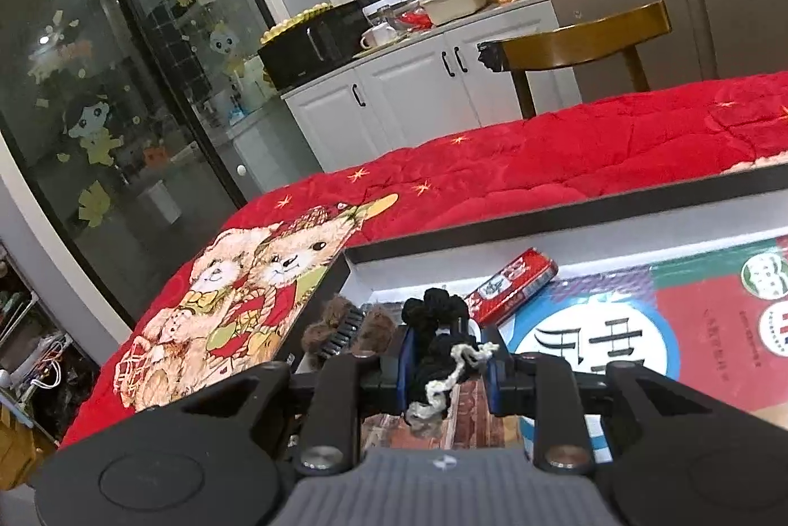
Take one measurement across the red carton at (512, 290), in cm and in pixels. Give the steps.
Physical size ≈ 2.2 cm
Opposite edges: (498, 271), (523, 303)
Apparent size = √((523 − 498)² + (303 − 271)²) = 41 px
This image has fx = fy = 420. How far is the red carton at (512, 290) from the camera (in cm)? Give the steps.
Depth = focal length × physical size ÷ apparent size = 420 × 2.2 ÷ 41 = 22.5 cm
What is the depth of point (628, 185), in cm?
27.5
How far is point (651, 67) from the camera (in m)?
1.07
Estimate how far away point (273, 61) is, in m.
1.82
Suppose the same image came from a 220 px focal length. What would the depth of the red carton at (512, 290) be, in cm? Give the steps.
Depth = focal length × physical size ÷ apparent size = 220 × 2.2 ÷ 41 = 11.8 cm
